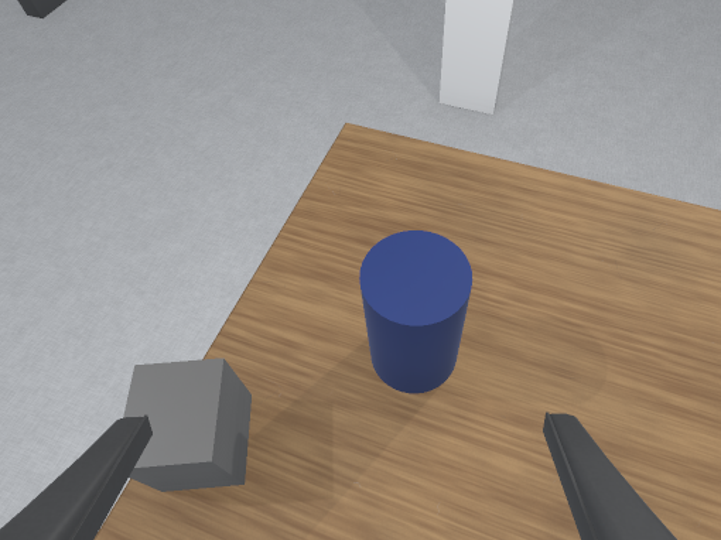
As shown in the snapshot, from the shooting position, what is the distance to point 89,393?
110.6cm

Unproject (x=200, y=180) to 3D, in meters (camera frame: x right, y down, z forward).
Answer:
(-0.437, -0.247, 1.424)

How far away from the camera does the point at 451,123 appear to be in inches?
58.21

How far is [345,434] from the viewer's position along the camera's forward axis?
0.241 meters

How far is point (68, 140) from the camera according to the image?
5.087 feet

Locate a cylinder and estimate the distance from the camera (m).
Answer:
(414, 308), 0.191 m

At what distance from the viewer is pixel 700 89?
1.485 meters

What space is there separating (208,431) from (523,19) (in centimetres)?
192.1

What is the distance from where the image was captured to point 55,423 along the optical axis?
1.077 m

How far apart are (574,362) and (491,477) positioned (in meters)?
0.073

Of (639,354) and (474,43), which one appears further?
(474,43)

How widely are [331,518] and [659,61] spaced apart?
1.844 metres

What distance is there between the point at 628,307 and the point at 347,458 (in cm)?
16.8

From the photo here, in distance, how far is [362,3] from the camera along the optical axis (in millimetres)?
1860

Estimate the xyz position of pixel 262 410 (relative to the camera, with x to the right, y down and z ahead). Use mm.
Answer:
(-47, 69, 251)

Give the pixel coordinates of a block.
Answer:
[191, 424]

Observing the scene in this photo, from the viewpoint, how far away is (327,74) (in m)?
1.645
